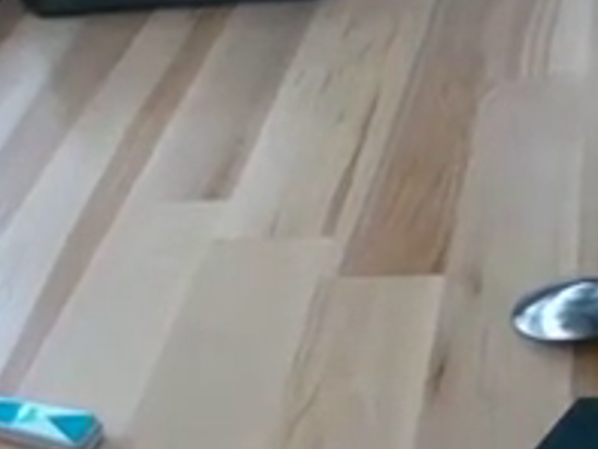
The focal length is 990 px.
Q1. Which object, the spot at (214, 83) or the spot at (77, 338), has more distance to the camera?
[A] the spot at (214, 83) [B] the spot at (77, 338)
A1. A

Q2. Is the spot at (241, 77) at less than 28 cm from the camera?
[A] Yes [B] No
A2. B

Q3. Say which is nearer to the lens: the spot at (475, 43) or the spot at (274, 283).
[A] the spot at (475, 43) [B] the spot at (274, 283)
A3. B

Q4. How far does the camera sit from the spot at (4, 283)?
[A] 39.1 cm [B] 57.3 cm
A4. A

Q5. Tell me the distance from the viewpoint to the spot at (177, 420).
[A] 14.3 cm [B] 69.1 cm [C] 31.4 cm
A5. C

Q6. What's the distance between the spot at (475, 43) and the spot at (214, 83)?
[A] 11.9 cm [B] 25.0 cm
A6. A

Q7. How far apart, point to point, are the spot at (274, 283) and the spot at (77, 338)?
[A] 20.6 cm [B] 35.9 cm [C] 11.8 cm [D] 6.8 cm
A7. D

